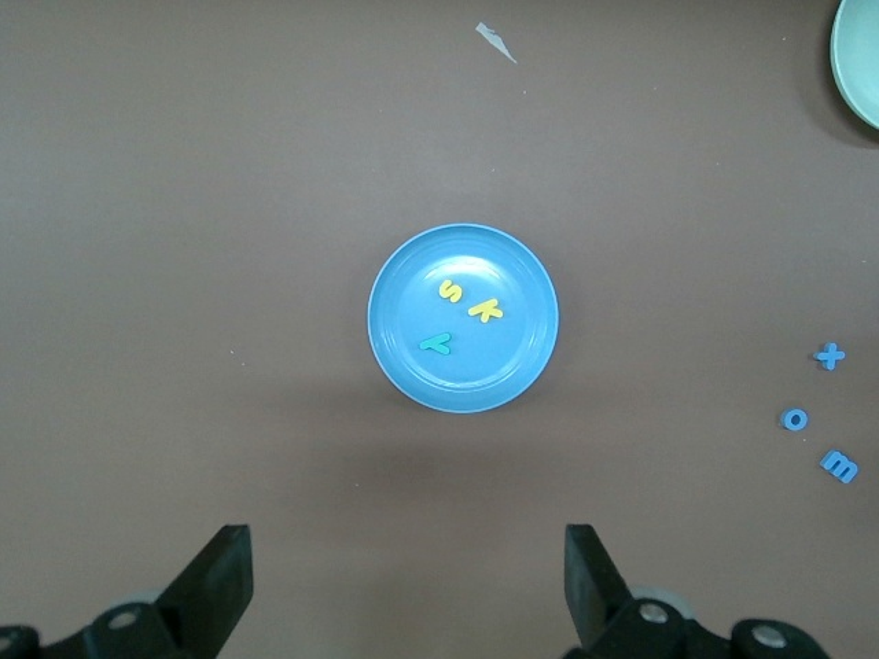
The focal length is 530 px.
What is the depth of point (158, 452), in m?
0.596
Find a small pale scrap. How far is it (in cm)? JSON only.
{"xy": [484, 28], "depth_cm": 54.1}
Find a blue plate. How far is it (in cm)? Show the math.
Location: (462, 316)
Opposite edges: (368, 318), (558, 318)
Size in pixels = 558 - 368 = 190 px
Physical size ≈ 19.7 cm
Depth = focal length · physical size / size in pixels = 530 · 19.7 / 190 = 55.0 cm
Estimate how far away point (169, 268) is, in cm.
57.1
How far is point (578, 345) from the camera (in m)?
0.581
